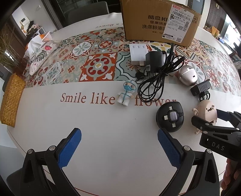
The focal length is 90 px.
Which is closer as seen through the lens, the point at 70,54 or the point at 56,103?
the point at 56,103

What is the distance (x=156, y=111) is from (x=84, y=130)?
0.154 meters

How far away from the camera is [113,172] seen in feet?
0.471

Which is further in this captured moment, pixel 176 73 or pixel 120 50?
pixel 120 50

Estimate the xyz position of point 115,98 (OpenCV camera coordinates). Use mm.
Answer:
(-8, -9, 194)

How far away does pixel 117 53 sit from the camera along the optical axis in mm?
239

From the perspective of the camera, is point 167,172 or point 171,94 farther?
point 171,94

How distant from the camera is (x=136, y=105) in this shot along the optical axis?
183 millimetres

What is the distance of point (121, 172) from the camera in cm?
14.2

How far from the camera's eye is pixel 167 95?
0.181 m

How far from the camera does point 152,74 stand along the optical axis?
0.546 feet

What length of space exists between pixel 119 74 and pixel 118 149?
16.5 centimetres

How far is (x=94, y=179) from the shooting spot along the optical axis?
0.140 metres

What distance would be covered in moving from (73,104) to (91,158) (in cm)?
12.9

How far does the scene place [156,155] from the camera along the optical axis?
0.145m

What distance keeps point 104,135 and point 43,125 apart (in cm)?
19.5

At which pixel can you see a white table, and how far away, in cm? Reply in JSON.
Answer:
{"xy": [45, 120], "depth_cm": 20.1}

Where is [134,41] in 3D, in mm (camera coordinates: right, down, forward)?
(48, -203, 255)
